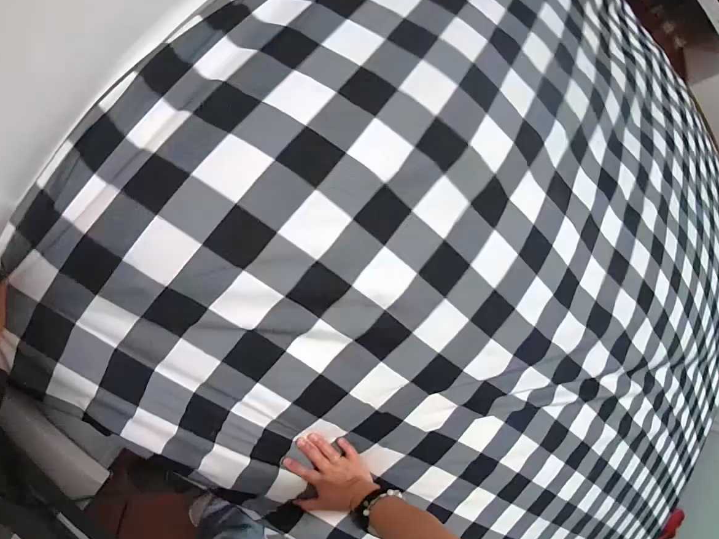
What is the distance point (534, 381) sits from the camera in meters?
0.577

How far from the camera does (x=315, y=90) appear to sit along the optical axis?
1.350 ft

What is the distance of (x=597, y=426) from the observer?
25.12 inches

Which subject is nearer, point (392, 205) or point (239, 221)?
point (239, 221)

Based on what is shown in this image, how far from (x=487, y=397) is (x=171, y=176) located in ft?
1.802

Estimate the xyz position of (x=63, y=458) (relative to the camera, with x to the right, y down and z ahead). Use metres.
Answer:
(-0.362, 0.253, 0.325)

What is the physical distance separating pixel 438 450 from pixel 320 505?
209 millimetres

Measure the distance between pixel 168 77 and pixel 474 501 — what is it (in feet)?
2.672

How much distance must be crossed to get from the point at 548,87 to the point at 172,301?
653mm

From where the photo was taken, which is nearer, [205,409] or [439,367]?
[205,409]

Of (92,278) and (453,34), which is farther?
(453,34)

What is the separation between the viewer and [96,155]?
0.341 meters

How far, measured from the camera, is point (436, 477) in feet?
1.830

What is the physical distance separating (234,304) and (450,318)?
28.5 centimetres

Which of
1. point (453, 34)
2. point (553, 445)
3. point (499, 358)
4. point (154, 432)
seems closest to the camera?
point (154, 432)

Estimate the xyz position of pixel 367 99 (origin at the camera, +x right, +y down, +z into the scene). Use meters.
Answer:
(0.017, -0.204, 0.426)

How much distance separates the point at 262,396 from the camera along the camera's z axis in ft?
1.538

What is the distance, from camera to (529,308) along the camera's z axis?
55.0cm

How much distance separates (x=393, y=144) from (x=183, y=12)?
34.5 centimetres

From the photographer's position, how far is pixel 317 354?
1.563ft

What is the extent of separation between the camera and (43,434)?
322 millimetres

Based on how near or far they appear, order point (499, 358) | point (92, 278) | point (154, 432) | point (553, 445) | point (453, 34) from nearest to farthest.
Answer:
1. point (92, 278)
2. point (154, 432)
3. point (453, 34)
4. point (499, 358)
5. point (553, 445)

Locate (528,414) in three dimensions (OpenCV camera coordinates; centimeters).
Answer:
(30.9, 24.8, 58.4)
